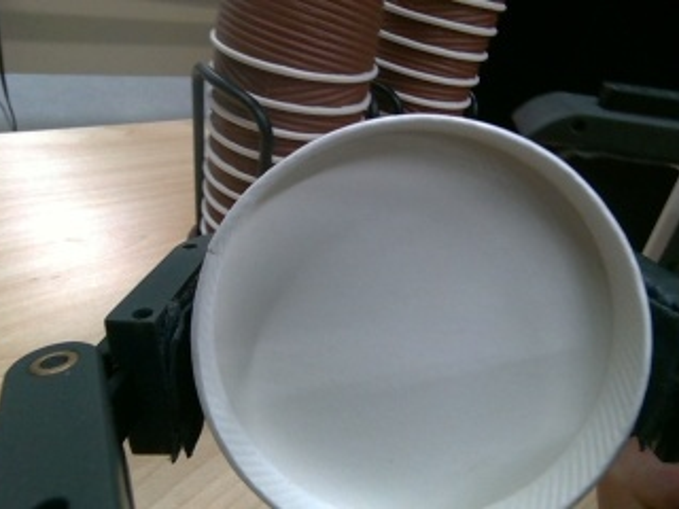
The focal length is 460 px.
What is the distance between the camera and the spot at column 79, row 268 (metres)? 0.28 meters
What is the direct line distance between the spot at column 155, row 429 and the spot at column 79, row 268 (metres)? 0.25 meters
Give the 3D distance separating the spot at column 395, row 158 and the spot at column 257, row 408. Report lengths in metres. 0.05 meters
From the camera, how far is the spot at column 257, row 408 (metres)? 0.08 meters
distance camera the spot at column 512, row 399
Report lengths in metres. 0.08 meters
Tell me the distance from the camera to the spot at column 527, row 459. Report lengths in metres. 0.08 meters
